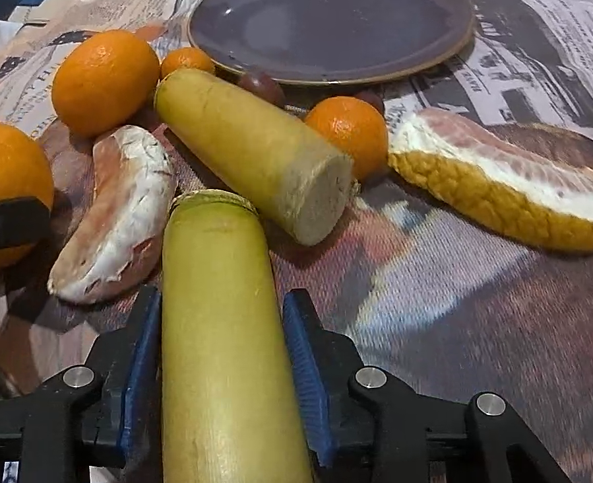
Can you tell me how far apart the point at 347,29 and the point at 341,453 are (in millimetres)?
243

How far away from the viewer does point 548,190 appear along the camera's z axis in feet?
0.437

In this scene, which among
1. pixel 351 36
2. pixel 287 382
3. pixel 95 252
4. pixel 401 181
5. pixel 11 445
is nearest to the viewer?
pixel 11 445

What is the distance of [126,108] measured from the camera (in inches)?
7.30

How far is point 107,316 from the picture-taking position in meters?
0.138

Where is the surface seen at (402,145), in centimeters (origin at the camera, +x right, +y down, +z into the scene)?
(4.5, -3.8, 16.3)

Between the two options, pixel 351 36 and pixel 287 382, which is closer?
pixel 287 382

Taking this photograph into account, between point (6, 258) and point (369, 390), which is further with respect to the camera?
point (6, 258)

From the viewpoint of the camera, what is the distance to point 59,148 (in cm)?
19.7

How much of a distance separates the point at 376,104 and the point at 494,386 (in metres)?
0.132

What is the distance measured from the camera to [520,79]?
0.652ft

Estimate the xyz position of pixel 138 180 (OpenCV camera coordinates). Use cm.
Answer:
(-6.2, -2.4, 15.2)

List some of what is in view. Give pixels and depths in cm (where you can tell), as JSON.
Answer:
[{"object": "dark round fruit", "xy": [262, 88]}, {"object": "empty purple plate", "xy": [331, 22], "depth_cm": 24.5}]

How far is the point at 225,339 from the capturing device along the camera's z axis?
0.098 meters

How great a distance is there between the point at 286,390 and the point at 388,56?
19.1cm

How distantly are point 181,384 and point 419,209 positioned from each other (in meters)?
0.110

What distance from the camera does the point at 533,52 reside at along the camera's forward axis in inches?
8.55

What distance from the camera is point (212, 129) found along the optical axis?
14.7 centimetres
